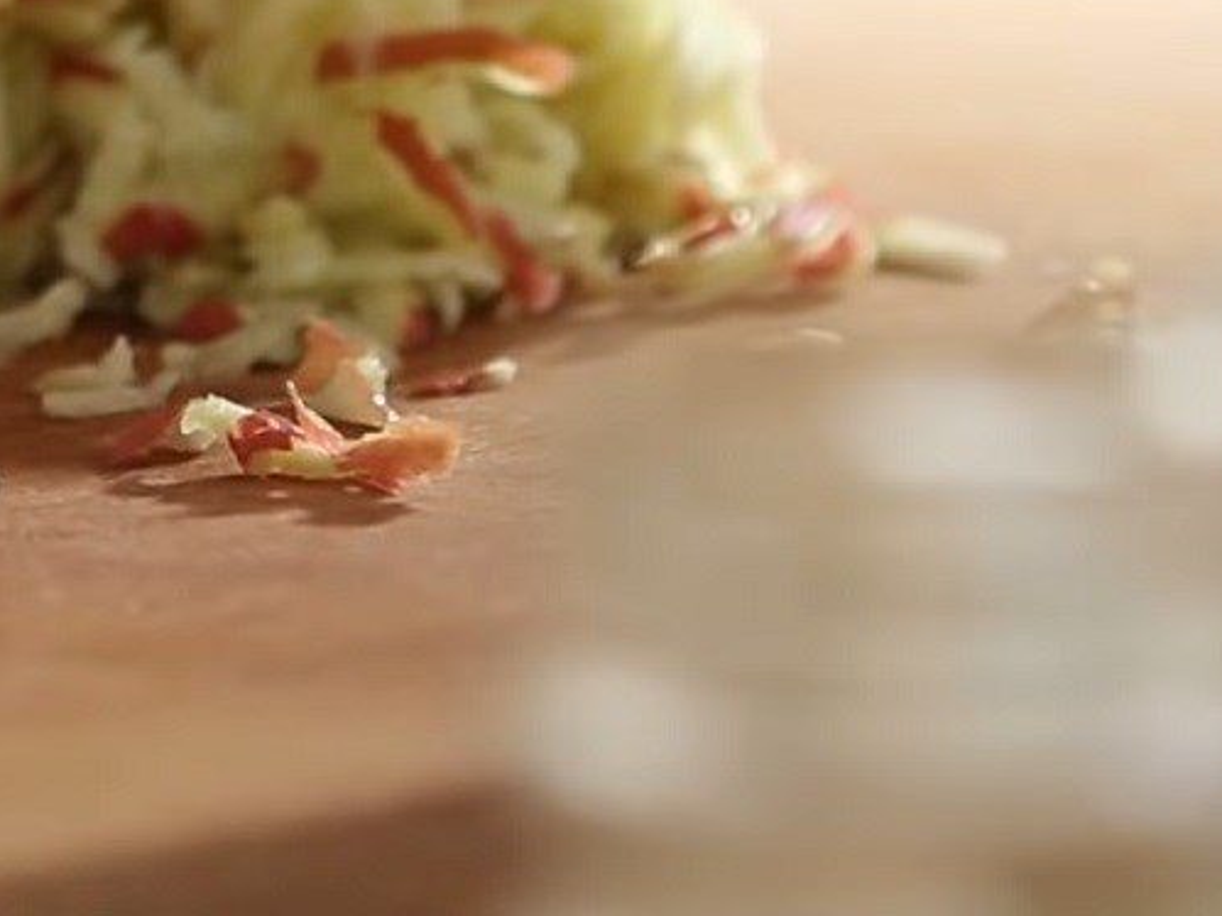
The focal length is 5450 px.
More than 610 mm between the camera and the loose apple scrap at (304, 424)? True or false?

false

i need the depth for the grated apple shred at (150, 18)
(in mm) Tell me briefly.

Measured from the camera, the grated apple shred at (150, 18) is 517 mm away.

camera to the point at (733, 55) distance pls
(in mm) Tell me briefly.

The range from the camera to the point at (733, 55) is 529 mm.

